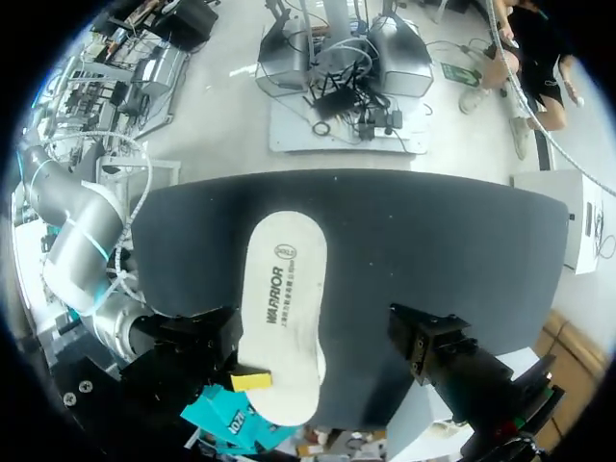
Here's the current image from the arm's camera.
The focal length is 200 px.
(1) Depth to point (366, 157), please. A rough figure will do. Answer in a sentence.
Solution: The z-distance from the camera to point (366, 157) is 93 centimetres.
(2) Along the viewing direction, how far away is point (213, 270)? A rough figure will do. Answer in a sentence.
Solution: Point (213, 270) sits 37 centimetres from the camera.
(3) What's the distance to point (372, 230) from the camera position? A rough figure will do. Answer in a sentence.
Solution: The camera sees point (372, 230) at a depth of 29 centimetres.
